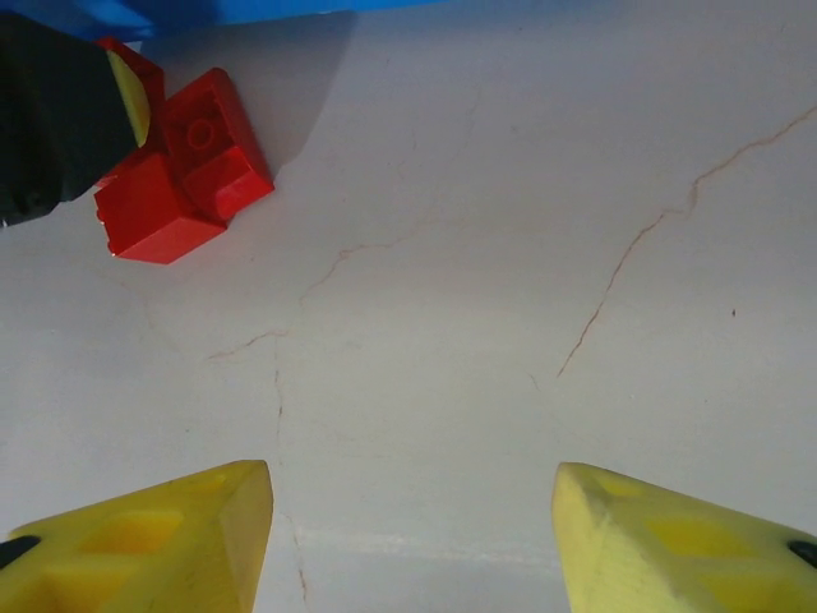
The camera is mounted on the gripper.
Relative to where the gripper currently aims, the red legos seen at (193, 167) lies four inches to the left and one inch up.
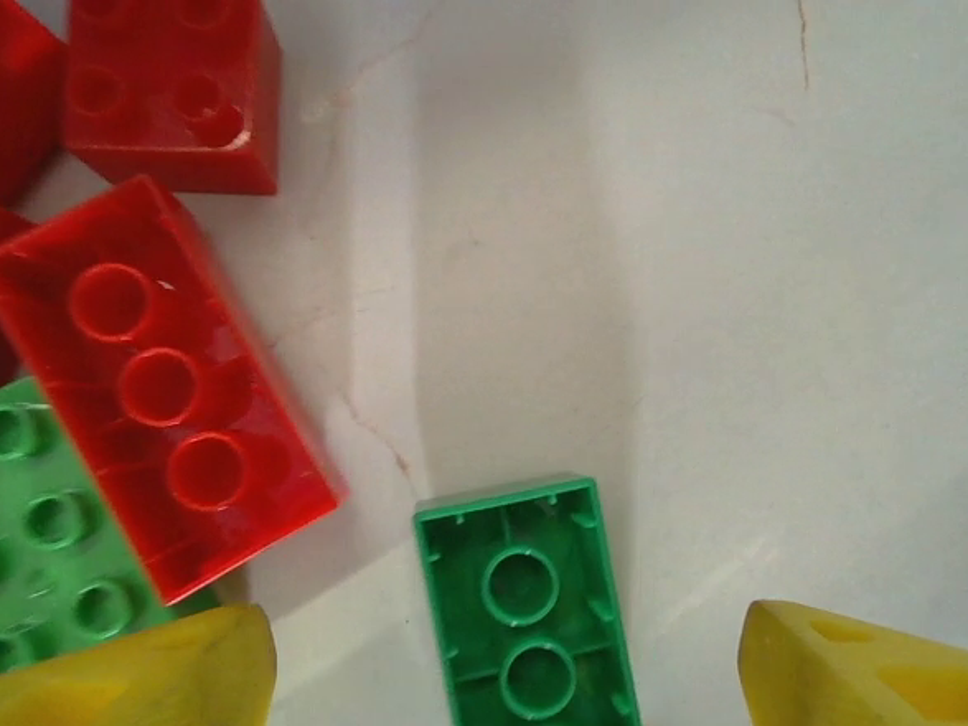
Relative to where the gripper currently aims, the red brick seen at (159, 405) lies two inches to the left and one inch up.
